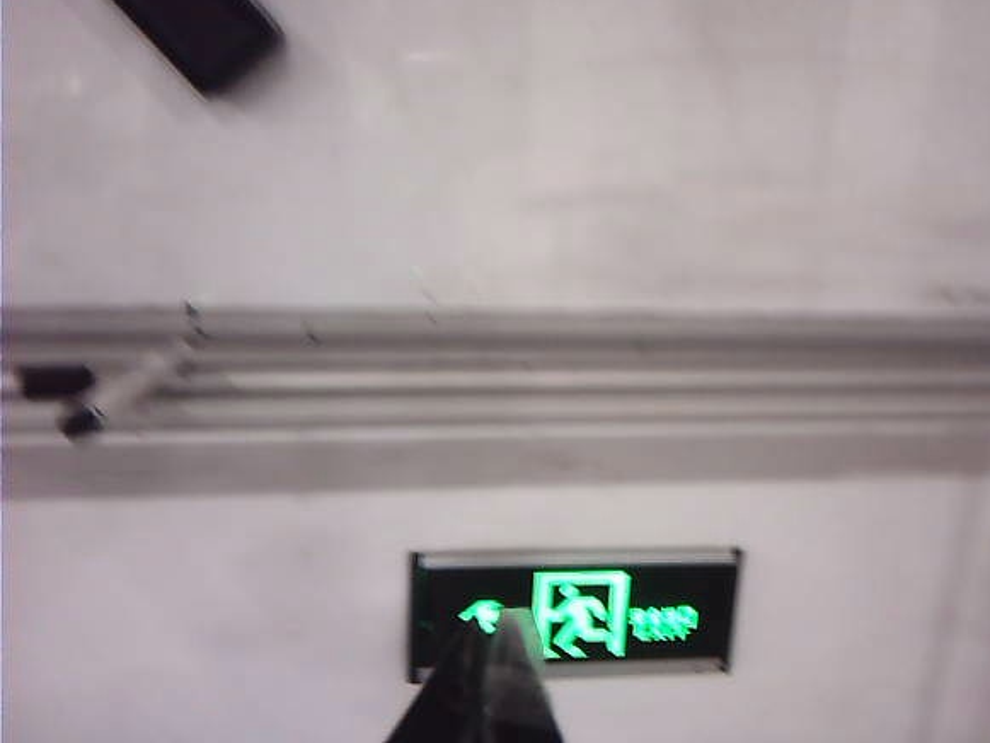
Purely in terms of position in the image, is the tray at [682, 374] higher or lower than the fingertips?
higher
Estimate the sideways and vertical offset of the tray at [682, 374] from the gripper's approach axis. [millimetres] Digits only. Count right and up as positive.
[+82, -195]
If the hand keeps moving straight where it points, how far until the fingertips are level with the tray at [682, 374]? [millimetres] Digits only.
340
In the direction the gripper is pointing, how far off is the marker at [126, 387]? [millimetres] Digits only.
235
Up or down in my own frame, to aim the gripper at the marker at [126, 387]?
down
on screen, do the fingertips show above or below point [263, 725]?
above
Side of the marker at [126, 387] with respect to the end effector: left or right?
left
